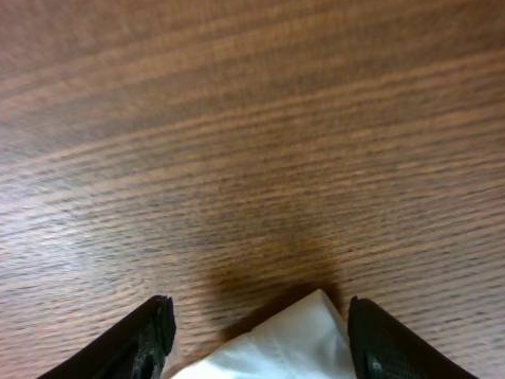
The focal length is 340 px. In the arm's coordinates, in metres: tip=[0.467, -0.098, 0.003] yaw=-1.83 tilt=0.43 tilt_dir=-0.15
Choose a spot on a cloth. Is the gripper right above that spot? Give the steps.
Cloth: pixel (296, 347)
Spot straight below the gripper: (262, 300)
Error right in the image ≈ 0.010 m
Error up in the image ≈ -0.012 m
Image right, in the arm's axes = (cos(yaw), sin(yaw)) = (cos(-1.83), sin(-1.83)) = (-0.256, -0.967)
Image up, in the arm's axes = (-sin(yaw), cos(yaw)) = (0.967, -0.256)
Move = error right × image right + error up × image up = 0.010 × (-0.256, -0.967) + (-0.012) × (0.967, -0.256) = (-0.014, -0.007) m
New position = tip + move = (0.467, -0.098) + (-0.014, -0.007) = (0.453, -0.105) m
Length of the move = √((-0.014)² + (-0.007)²) = 0.016 m
Lined up (within 0.02 m)? 0.016 < 0.02, so yes
